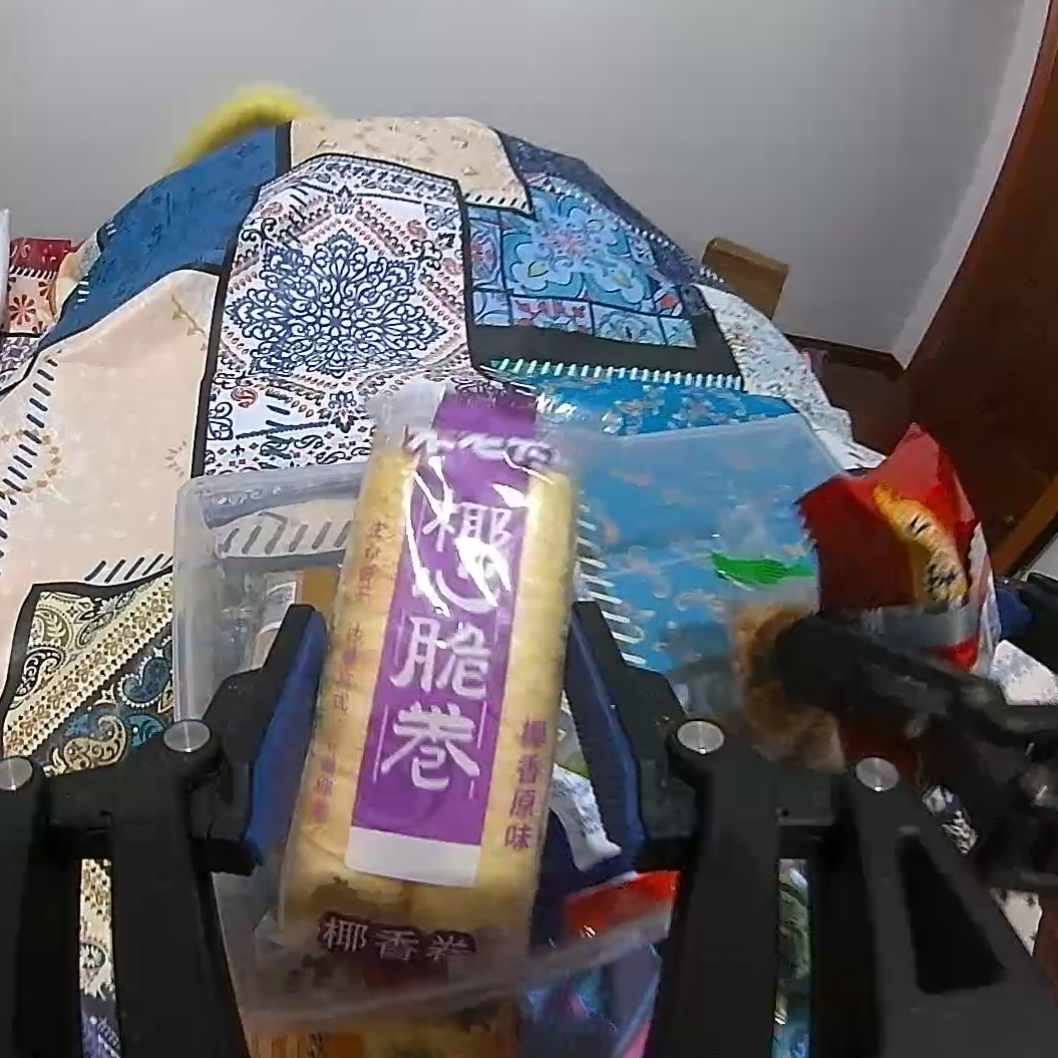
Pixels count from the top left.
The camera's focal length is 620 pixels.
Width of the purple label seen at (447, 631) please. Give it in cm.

2

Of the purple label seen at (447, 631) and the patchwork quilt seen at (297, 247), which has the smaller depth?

purple label

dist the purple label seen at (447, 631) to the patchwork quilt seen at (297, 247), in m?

0.36

